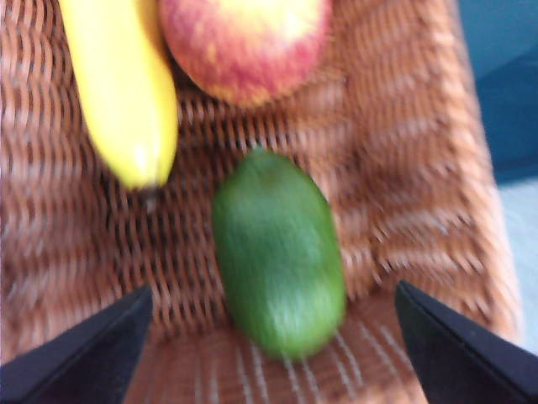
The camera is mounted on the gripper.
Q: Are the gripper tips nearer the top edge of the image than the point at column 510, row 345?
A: Yes
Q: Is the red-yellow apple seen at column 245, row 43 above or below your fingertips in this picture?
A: Above
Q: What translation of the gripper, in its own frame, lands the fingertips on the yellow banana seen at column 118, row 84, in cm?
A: Left 6.3 centimetres, then up 6.1 centimetres, then forward 5.4 centimetres
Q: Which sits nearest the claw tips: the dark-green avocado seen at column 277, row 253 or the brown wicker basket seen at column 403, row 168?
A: The dark-green avocado
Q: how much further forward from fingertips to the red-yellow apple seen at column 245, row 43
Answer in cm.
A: 4.6 centimetres
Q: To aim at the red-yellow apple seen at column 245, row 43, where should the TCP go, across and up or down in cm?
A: Left 1.2 centimetres, then up 7.6 centimetres
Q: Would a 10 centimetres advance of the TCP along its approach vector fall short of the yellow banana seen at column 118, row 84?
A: No
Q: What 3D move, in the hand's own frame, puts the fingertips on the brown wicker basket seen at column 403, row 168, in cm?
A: Right 5.9 centimetres, then up 2.3 centimetres, then forward 6.7 centimetres
